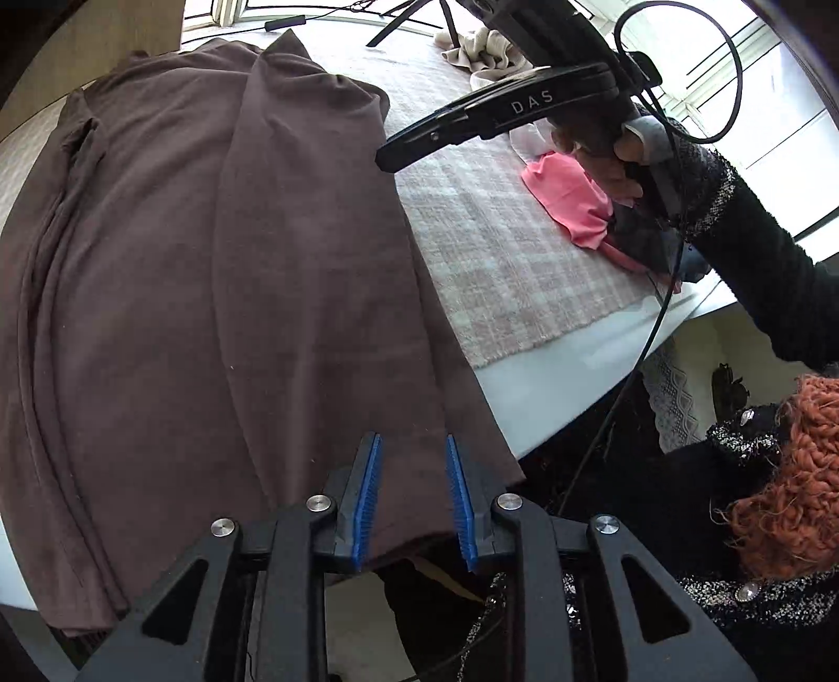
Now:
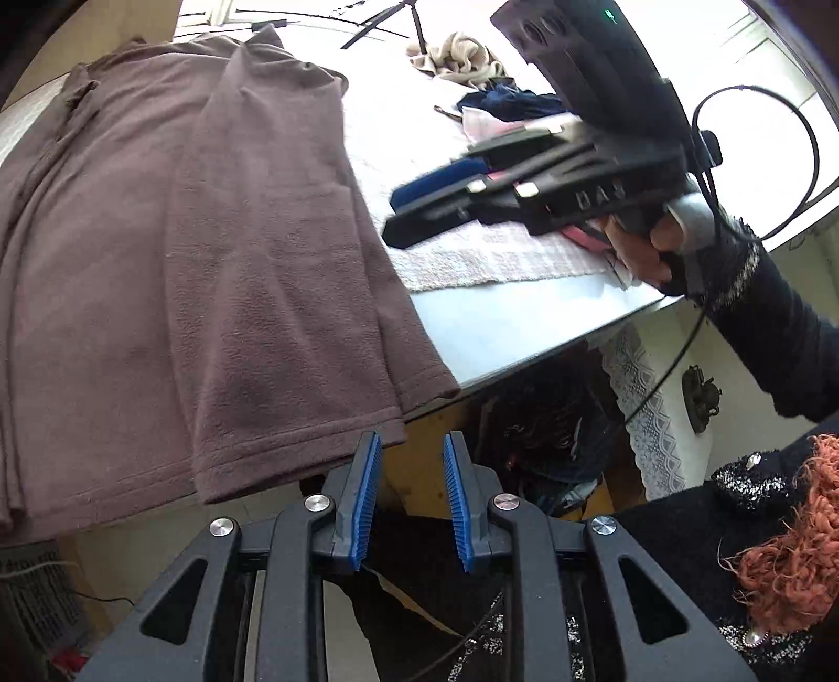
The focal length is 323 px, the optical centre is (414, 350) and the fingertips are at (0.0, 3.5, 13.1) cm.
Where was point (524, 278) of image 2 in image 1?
[578, 326]
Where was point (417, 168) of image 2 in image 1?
[470, 208]
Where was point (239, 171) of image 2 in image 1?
[283, 229]
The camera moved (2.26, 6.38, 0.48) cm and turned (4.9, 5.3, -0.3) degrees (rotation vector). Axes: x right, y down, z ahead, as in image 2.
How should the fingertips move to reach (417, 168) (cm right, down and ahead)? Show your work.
Match in image 1: (470, 208)
Lens distortion: too large to triangulate
Estimated depth ≈ 25.4 cm
Right of the camera ≈ 0.2 cm
Down from the camera ≈ -16.1 cm
From the fingertips = (right, down, depth) - fingertips = (0.2, -16.1, 25.4) - (0.0, 3.5, 13.1) = (0.2, -19.6, 12.3) cm
Would closing now pinch that exact spot? no
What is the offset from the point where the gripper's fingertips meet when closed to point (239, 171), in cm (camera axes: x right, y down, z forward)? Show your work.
Match in image 1: (283, 229)
Lens distortion: too large to triangulate
Estimated depth ≈ 16.5 cm
Right of the camera ≈ -11.5 cm
Down from the camera ≈ -11.7 cm
From the fingertips = (right, down, depth) - fingertips = (-11.5, -11.7, 16.5) - (0.0, 3.5, 13.1) = (-11.5, -15.2, 3.4) cm
Would closing now pinch that exact spot? no
